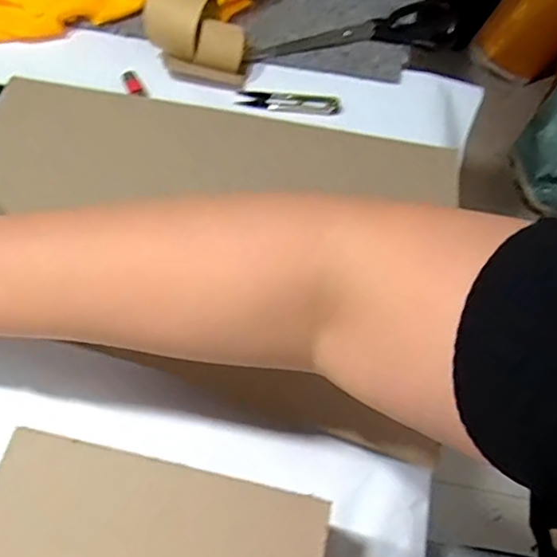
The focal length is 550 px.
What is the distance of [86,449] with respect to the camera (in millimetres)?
280

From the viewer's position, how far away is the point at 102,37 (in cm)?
57.8

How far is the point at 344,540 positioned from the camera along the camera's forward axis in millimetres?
365

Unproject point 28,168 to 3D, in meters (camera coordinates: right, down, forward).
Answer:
(-0.221, -0.097, 0.486)

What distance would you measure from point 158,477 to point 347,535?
0.16m

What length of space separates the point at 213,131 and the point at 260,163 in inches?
2.17

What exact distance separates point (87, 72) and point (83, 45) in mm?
38

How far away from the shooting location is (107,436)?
39.2 cm

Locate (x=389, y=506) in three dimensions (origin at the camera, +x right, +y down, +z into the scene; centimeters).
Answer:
(7.7, 15.9, 38.0)

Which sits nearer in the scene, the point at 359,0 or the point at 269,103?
the point at 269,103

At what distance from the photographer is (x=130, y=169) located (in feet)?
1.71

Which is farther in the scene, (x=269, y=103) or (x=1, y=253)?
(x=269, y=103)

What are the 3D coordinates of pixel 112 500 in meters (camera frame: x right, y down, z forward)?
(-0.083, 0.111, 0.271)

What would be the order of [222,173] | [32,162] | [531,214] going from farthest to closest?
[531,214], [222,173], [32,162]

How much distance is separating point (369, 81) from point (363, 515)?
41.2 centimetres

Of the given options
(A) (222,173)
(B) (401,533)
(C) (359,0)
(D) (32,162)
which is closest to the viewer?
(B) (401,533)

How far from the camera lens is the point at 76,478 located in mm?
272

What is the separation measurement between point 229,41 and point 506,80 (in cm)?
125.0

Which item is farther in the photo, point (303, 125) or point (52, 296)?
point (303, 125)

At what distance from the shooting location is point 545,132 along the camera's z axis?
1263 mm

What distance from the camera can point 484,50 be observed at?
1.52 meters

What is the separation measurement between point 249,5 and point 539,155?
3.057 ft

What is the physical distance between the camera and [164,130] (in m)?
0.53
